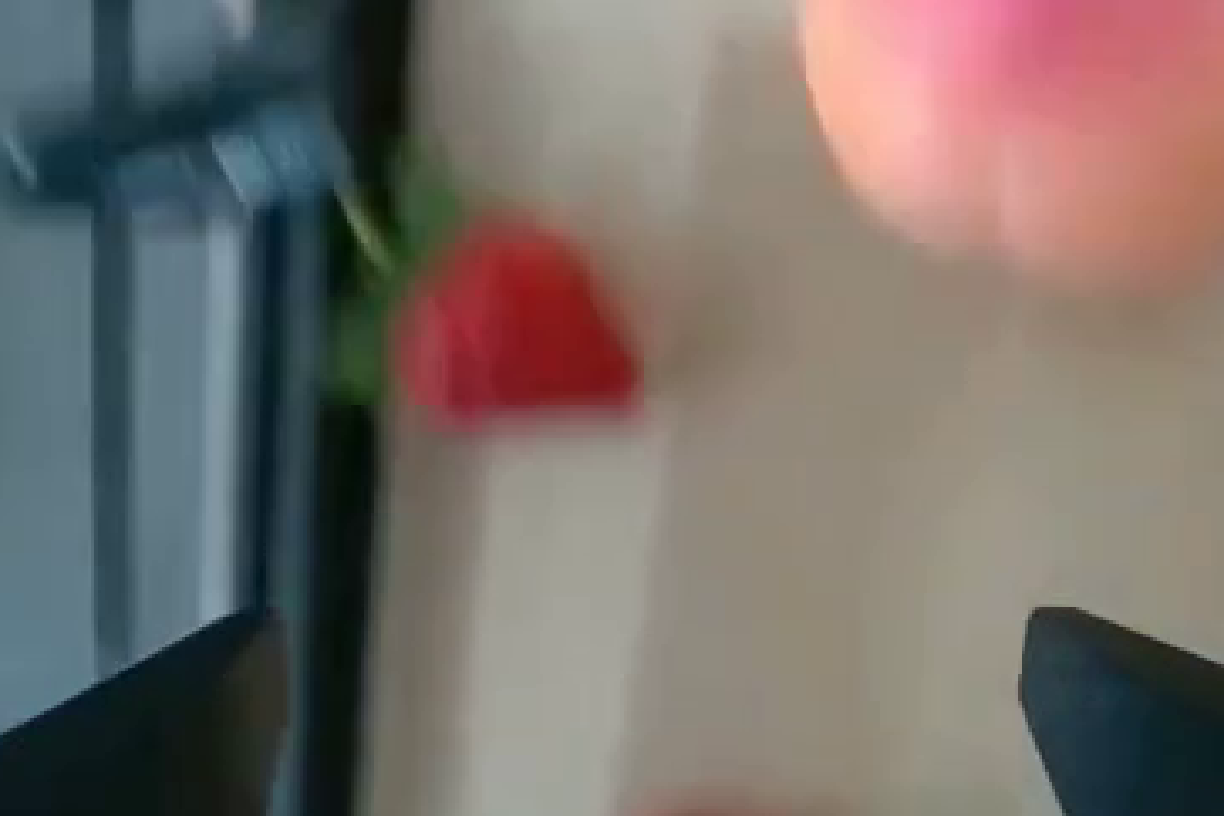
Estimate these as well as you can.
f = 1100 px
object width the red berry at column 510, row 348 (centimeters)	3.1
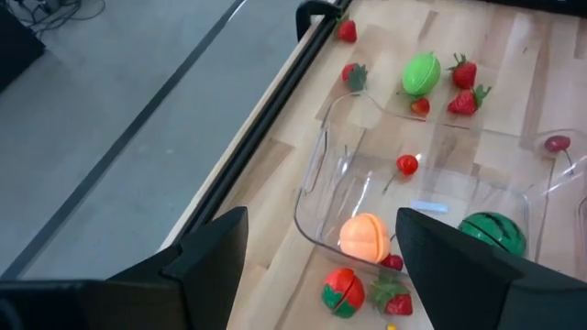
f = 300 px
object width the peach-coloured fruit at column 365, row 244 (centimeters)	5.3
